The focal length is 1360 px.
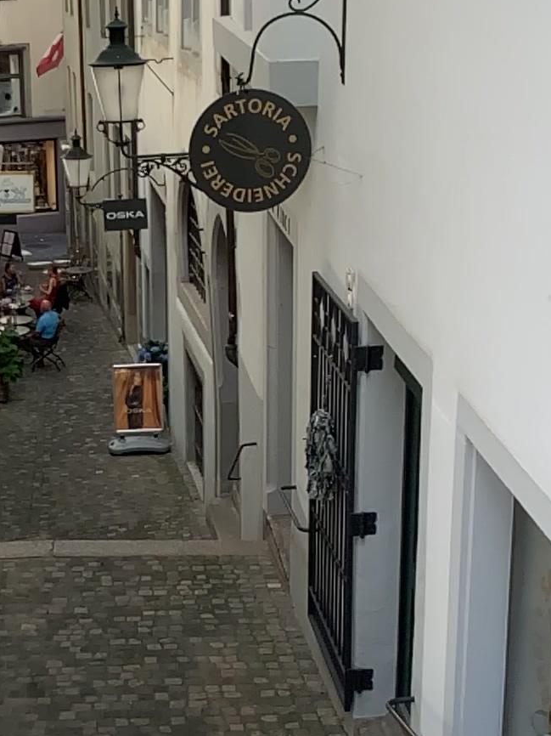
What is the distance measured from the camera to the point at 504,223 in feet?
13.3

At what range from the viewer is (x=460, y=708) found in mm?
5015

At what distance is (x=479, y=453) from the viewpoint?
4.60 m

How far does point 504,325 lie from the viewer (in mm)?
4109

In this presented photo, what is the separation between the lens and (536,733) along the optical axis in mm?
4537
